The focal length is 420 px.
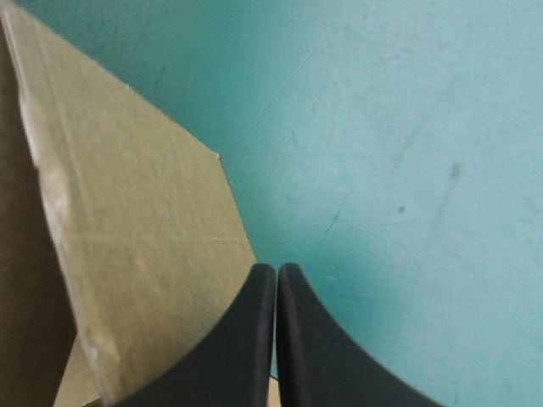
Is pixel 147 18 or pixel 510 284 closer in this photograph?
pixel 510 284

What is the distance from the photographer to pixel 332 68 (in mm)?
259

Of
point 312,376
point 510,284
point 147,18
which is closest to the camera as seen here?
point 312,376

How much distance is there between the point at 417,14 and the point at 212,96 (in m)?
0.135

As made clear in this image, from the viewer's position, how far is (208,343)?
0.258ft

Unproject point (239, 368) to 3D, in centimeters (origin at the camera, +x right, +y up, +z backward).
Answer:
(-0.5, -3.1, -7.0)

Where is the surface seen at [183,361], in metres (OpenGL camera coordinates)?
(-0.015, -0.030, -0.072)

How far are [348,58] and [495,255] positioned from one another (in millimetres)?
141

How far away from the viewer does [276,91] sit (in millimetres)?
262

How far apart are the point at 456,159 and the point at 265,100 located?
0.118m

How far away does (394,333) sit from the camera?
231mm

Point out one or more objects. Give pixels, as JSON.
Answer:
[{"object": "board", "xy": [136, 237]}]

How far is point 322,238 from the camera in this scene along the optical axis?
245 mm

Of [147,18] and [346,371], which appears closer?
[346,371]

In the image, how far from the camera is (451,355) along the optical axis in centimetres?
22.5

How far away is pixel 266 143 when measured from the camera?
0.258 m

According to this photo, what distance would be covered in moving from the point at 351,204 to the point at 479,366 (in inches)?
4.22

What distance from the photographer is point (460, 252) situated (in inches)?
9.18
